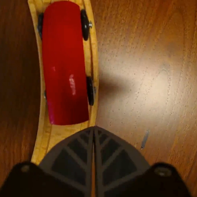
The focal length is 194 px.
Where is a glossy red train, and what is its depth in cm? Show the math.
Position in the image: (65, 63)
Edge pixels: (62, 0), (74, 124)
Apparent size = sqrt((74 - 62)**2 + (124 - 0)**2) = 125 px
Physical size ~ 7.6 cm
Distance from the camera = focal length * physical size / apparent size = 194 * 7.6 / 125 = 11.8 cm
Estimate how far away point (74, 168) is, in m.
0.079
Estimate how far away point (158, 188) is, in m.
0.065
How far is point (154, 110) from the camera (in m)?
0.152
